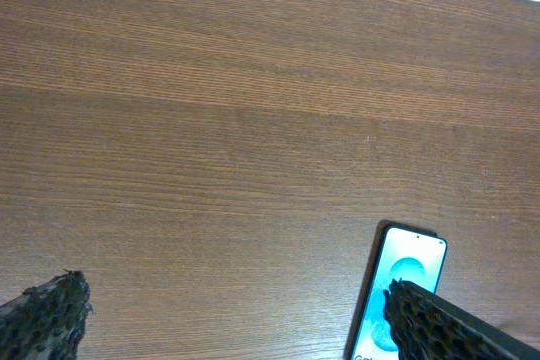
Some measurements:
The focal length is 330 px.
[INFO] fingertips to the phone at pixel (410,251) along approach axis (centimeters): 20.5
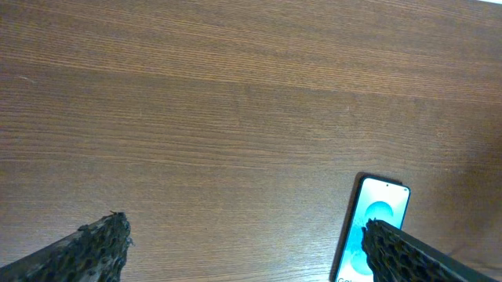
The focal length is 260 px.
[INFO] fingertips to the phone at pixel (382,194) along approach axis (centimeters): 20.7
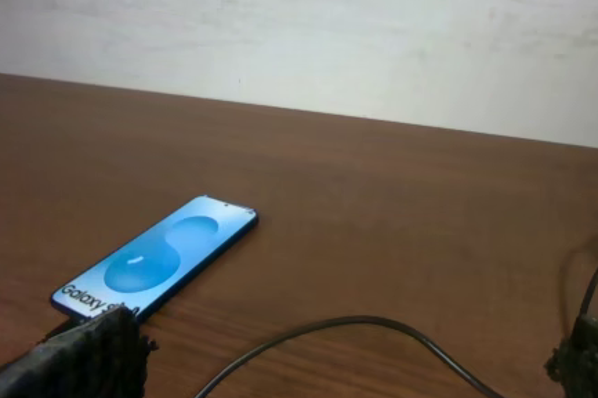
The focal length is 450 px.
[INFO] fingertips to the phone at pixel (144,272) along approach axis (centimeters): 20.5
